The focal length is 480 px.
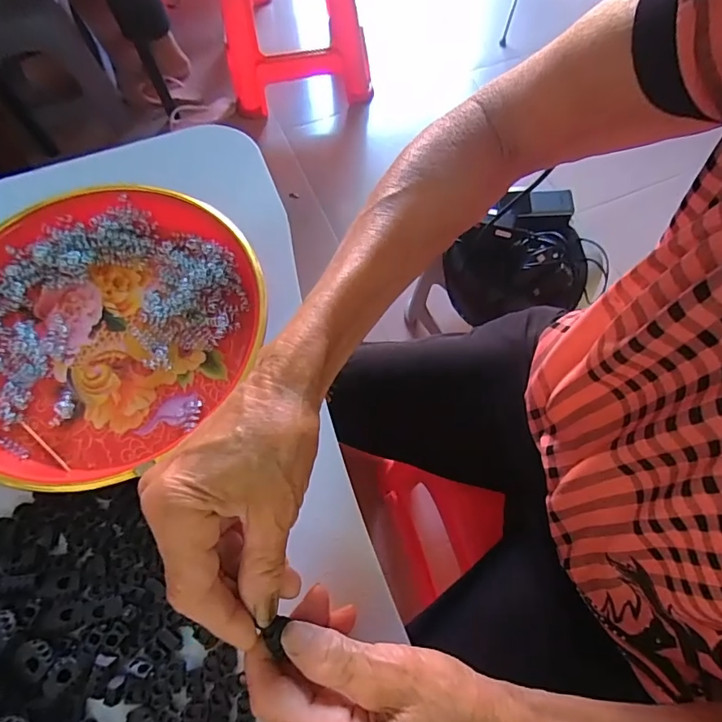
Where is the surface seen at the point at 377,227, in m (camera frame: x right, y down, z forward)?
(0.010, -0.073, 0.270)

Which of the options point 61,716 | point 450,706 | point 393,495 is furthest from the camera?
point 393,495

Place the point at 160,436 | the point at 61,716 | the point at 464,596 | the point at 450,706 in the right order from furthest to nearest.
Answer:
the point at 464,596 → the point at 160,436 → the point at 61,716 → the point at 450,706

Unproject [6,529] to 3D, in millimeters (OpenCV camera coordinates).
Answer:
(-216, 104, 302)

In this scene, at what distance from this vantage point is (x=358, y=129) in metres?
1.640

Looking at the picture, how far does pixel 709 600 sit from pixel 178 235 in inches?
16.52

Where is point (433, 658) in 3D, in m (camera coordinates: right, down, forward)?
(0.035, 0.141, 0.218)

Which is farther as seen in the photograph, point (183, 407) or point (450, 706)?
point (183, 407)

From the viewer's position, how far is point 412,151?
287 mm

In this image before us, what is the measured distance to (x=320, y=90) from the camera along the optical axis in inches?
58.24

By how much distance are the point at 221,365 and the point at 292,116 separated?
1404 millimetres

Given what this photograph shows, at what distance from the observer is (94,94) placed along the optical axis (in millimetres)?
1488

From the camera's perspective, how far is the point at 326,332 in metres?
0.240

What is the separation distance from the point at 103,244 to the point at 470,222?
0.891 ft

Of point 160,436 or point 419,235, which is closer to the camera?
point 419,235

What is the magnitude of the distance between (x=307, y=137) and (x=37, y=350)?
1437 millimetres

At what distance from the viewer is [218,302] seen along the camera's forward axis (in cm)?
35.8

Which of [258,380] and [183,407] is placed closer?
[258,380]

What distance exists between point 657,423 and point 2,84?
5.607 feet

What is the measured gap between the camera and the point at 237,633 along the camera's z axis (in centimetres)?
21.7

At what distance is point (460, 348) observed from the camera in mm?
509

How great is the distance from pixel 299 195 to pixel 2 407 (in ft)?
3.812

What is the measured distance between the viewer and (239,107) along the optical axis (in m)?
1.546
